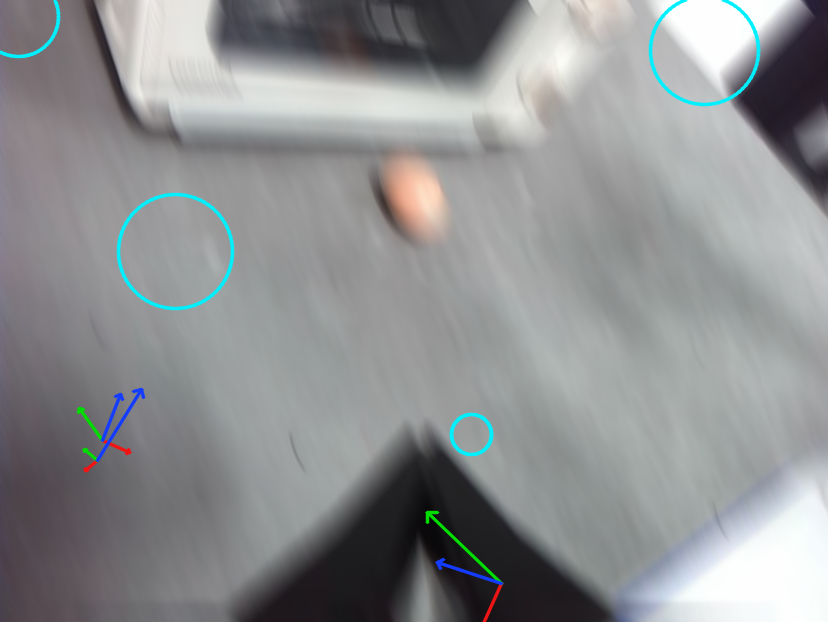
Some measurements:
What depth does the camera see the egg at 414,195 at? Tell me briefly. 44.7 centimeters, roughly.
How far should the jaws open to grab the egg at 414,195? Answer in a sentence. My estimate is 5.8 centimeters.
